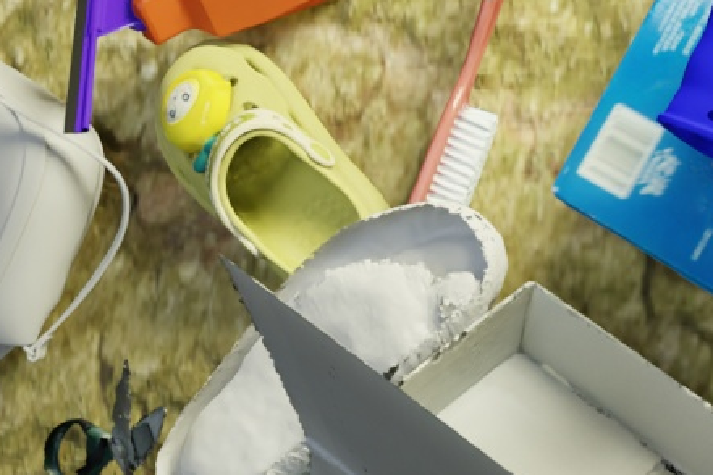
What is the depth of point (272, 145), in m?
0.799
